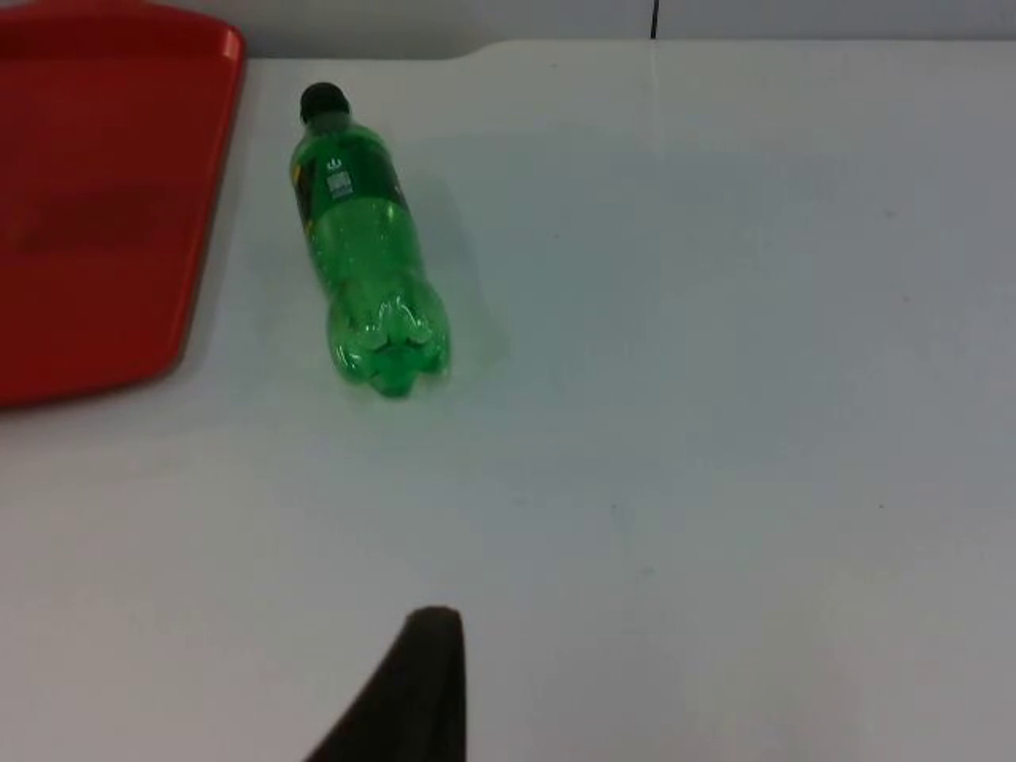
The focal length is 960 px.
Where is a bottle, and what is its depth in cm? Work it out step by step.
Pixel: (386, 313)
Edges: (310, 251), (414, 226)
Size in the image = sqrt((414 - 310)^2 + (251 - 226)^2) = 107 px
Physical size: about 5.7 cm
Depth = focal length * physical size / size in the image = 960 * 5.7 / 107 = 51.1 cm
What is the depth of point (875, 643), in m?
0.414
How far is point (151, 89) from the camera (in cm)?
68.2
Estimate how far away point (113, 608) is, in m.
0.428
